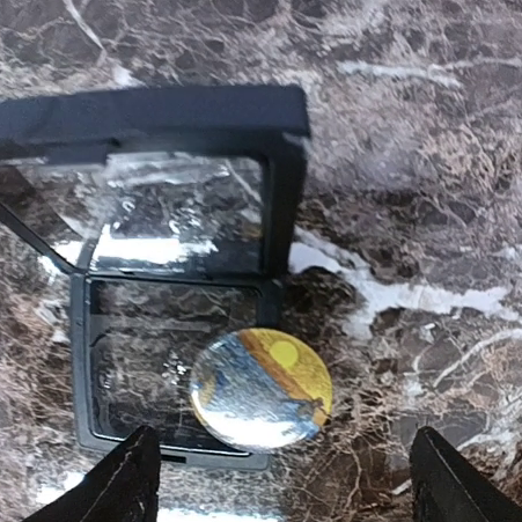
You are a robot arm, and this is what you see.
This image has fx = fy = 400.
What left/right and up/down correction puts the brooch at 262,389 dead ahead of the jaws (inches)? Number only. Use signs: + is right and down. -0.3, 0.0
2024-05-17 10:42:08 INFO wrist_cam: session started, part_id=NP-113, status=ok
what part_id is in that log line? part_id is NP-113
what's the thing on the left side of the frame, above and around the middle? It's an open black case with clear panels.
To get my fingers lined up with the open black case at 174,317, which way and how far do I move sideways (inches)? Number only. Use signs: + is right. -1.5
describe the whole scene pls An open black case with clear panels sits on the left of a brown and grey marbled surface with white veins. A shiny round disc with a yellow, blue and brown picture rests on its lower right edge. Two dark gripper fingers reach in from the bottom corners.
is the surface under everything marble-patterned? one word Yes
